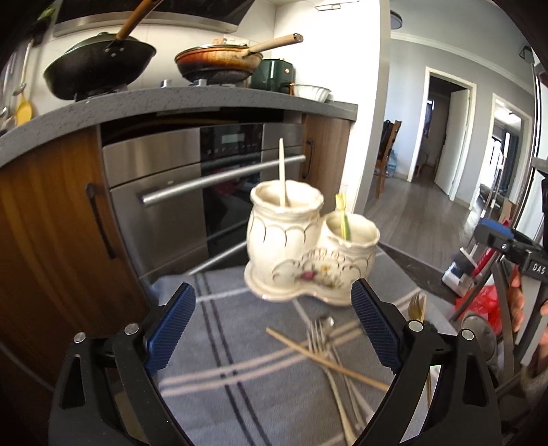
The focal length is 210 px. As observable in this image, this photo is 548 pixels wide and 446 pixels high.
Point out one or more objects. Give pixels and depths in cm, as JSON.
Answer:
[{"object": "pale chopstick", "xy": [282, 172], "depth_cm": 26.4}, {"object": "gold fork", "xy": [418, 305], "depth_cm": 26.4}, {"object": "grey checked cloth", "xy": [223, 343], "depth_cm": 22.5}, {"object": "cream ceramic holder", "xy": [291, 240], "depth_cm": 22.4}]

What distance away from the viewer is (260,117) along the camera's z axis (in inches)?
20.99

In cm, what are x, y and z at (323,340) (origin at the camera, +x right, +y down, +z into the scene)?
(6.3, 14.6, 23.8)

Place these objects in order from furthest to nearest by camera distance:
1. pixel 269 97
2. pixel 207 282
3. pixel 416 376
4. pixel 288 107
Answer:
1. pixel 288 107
2. pixel 269 97
3. pixel 207 282
4. pixel 416 376

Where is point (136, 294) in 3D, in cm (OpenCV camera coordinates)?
(-31.3, 15.3, 38.9)

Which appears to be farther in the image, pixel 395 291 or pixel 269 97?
pixel 269 97

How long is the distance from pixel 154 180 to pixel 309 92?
80.6cm

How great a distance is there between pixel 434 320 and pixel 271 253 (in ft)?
0.98

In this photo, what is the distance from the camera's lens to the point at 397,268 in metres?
0.36

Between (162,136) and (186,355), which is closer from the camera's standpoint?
(186,355)

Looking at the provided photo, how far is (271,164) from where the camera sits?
525 millimetres

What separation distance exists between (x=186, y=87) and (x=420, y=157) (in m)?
4.67

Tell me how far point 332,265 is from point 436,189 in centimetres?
388.4

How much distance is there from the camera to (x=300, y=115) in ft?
2.05

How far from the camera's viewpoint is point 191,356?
0.20 meters

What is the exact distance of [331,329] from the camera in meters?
0.25

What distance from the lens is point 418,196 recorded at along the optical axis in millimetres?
2332

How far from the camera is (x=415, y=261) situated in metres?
1.17
